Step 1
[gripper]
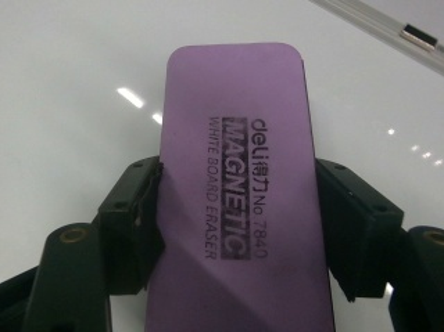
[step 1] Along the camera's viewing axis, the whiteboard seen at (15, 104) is 13cm out.
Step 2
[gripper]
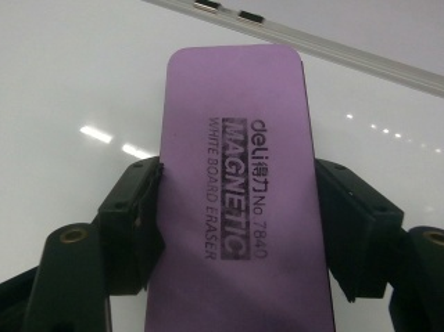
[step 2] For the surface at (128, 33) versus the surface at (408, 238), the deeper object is the surface at (128, 33).
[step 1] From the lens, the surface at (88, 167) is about 12cm away.
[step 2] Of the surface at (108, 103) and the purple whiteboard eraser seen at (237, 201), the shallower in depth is the purple whiteboard eraser seen at (237, 201).
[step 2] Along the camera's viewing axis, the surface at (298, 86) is 9cm out.
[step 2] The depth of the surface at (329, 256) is 8cm.
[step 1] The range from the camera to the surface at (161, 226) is 8cm.
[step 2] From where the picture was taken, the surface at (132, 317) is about 13cm away.
